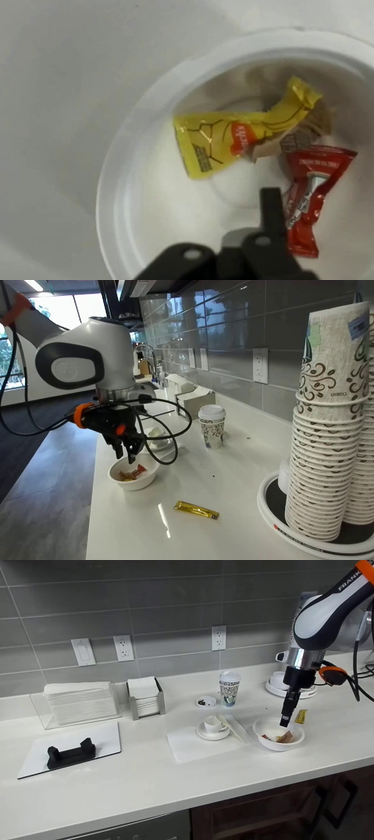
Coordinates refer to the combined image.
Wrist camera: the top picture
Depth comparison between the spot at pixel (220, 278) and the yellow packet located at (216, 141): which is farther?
It would be the yellow packet located at (216, 141).
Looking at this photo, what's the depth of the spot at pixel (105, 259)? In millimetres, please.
I'd say 207 mm.
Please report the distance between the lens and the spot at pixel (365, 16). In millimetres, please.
Around 226 mm.
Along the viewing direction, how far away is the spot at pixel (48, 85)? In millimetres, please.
Approximately 225 mm.
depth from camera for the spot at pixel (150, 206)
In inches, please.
I'd say 9.1 in.
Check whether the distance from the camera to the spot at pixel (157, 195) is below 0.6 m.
yes
